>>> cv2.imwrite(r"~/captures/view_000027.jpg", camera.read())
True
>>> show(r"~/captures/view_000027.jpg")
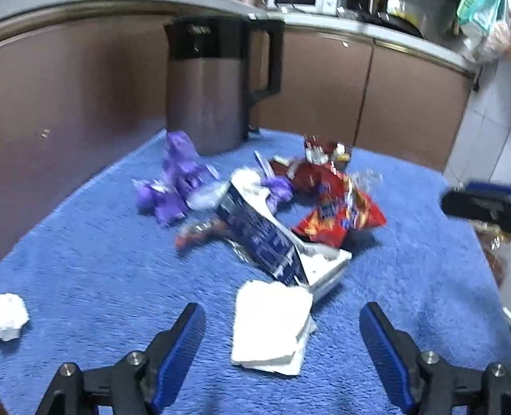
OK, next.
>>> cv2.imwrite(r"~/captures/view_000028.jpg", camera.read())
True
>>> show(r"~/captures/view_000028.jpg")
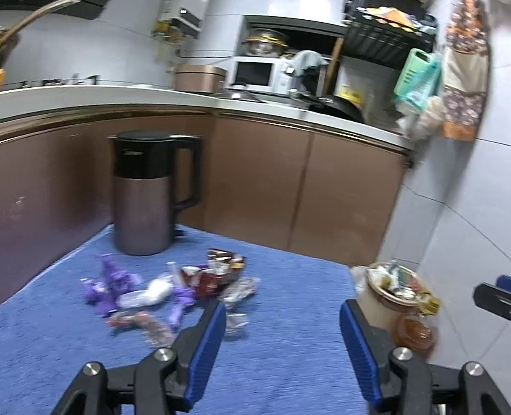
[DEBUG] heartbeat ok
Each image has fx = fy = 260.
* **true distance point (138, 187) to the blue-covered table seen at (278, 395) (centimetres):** 41.8
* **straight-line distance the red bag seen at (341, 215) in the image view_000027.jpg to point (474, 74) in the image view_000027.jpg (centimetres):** 107.8
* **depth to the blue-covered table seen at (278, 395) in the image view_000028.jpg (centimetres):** 24.8
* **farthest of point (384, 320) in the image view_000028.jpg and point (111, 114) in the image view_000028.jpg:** point (384, 320) in the image view_000028.jpg
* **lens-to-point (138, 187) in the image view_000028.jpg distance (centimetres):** 45.7
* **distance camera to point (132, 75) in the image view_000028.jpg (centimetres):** 119.2
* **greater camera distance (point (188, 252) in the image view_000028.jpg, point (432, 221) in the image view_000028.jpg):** point (432, 221) in the image view_000028.jpg
